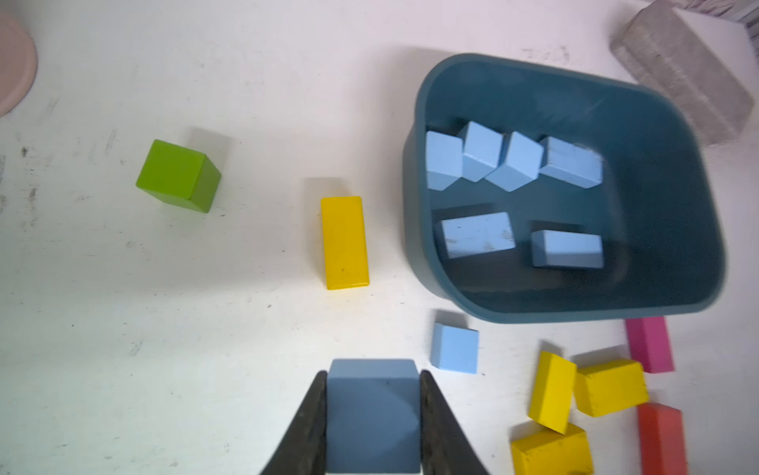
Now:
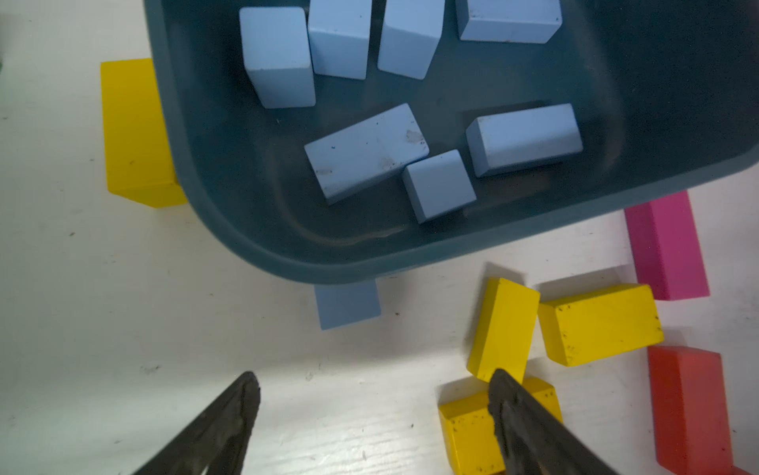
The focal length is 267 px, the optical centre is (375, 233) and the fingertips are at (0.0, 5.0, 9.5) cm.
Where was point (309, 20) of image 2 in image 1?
[465, 148]
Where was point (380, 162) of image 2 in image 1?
[484, 245]
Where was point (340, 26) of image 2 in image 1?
[481, 156]
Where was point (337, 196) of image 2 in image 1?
[455, 258]
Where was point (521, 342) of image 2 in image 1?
[565, 397]
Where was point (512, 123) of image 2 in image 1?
[564, 239]
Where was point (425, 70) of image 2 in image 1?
[514, 188]
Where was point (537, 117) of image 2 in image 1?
[579, 239]
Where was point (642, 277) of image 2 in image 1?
[635, 356]
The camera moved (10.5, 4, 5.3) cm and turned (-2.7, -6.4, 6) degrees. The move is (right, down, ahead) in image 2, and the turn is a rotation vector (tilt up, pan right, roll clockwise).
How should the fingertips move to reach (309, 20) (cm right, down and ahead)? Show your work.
Match in image 1: (465, 148)
Lens distortion: small
Corrected for the turn = (465, 148) rotated by (2.7, 6.4, -6) degrees = (491, 119)
Parallax in x = 491 - 309 = 182 px
Pixels from centre = 491 - 375 = 116 px
Depth = (focal length * move right - pixels from centre * move ahead) / parallax = (267 * 10.5 - 116 * 5.3) / 182 = (2803.5 - 614.8) / 182 = 2188.7 / 182 = 12.0 cm
Right of the camera ~ -2.9 cm
Down from the camera ~ -9.0 cm
Offset = (right, down, depth) - fingertips = (-2.9, -9.0, 12.0) - (0.0, 5.0, 9.5) = (-2.9, -14.0, 2.5) cm
Between the fingers? no
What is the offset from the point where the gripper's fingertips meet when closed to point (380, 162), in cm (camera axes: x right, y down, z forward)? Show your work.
Match in image 1: (484, 245)
Lens distortion: small
Corrected for the turn = (484, 245) rotated by (2.7, 6.4, -6) degrees = (521, 219)
Parallax in x = 521 - 380 = 141 px
Pixels from centre = 521 - 375 = 146 px
Depth = (focal length * move right - pixels from centre * move ahead) / parallax = (267 * 10.5 - 146 * 5.3) / 141 = (2803.5 - 773.8) / 141 = 2029.7 / 141 = 14.4 cm
Right of the camera ~ 0.3 cm
Down from the camera ~ -3.6 cm
Offset = (right, down, depth) - fingertips = (0.3, -3.6, 14.4) - (0.0, 5.0, 9.5) = (0.3, -8.6, 4.9) cm
Between the fingers? no
